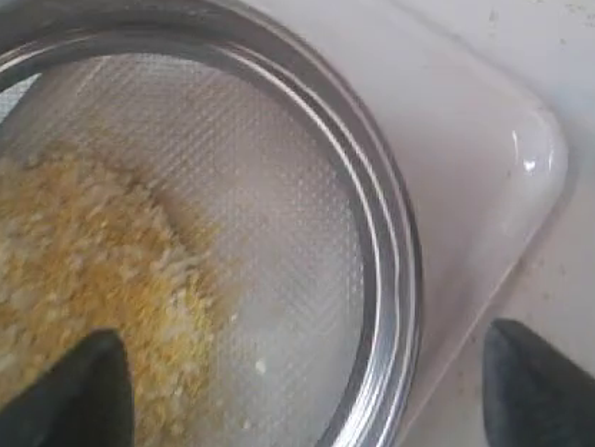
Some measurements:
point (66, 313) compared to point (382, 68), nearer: point (66, 313)
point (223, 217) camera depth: 27.5 cm
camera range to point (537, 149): 27.9 cm
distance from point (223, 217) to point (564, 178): 13.5 cm
